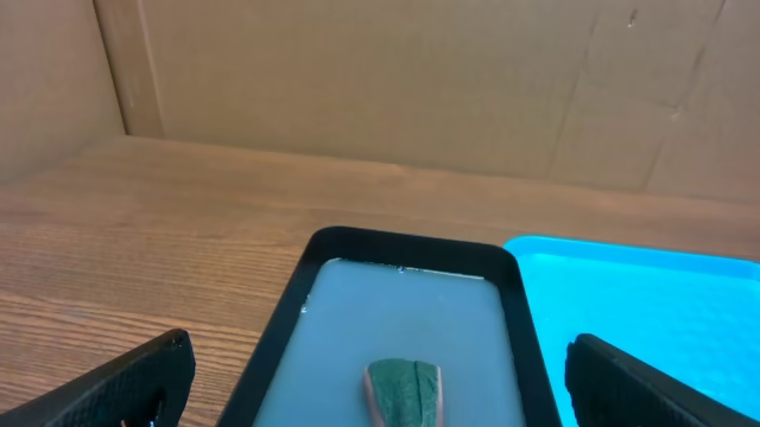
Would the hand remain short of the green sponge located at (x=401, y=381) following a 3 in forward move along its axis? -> yep
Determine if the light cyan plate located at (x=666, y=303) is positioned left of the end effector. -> nope
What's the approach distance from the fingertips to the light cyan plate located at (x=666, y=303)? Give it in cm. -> 21.9 cm
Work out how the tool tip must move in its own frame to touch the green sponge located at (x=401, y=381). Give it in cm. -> right by 1.3 cm / down by 13.1 cm / forward by 10.3 cm
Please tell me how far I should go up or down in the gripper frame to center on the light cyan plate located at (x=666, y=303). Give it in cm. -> down by 16.3 cm
